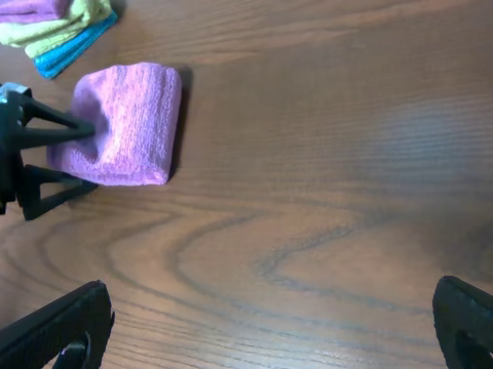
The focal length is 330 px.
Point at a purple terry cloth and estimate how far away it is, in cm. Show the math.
Position in the image: (127, 96)
Edges: (104, 183), (122, 66)
Size in the image = √((122 − 104)² + (183 − 66)²) = 118 px
Physical size ≈ 13.0 cm
Depth = focal length × physical size / size in the image = 330 × 13.0 / 118 = 36.4 cm
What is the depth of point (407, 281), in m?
0.220
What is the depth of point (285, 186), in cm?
28.5
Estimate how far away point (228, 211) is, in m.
0.300
